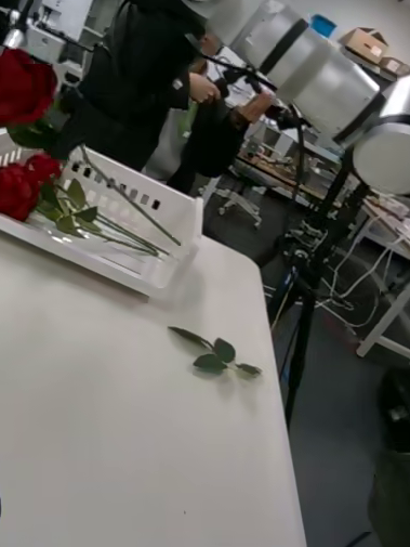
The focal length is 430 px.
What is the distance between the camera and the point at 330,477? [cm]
170.8
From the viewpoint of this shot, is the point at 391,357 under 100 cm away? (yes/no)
no
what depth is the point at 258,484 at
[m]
0.467
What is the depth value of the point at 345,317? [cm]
312.1
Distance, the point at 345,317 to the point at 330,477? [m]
1.581
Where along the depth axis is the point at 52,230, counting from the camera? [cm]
69.8
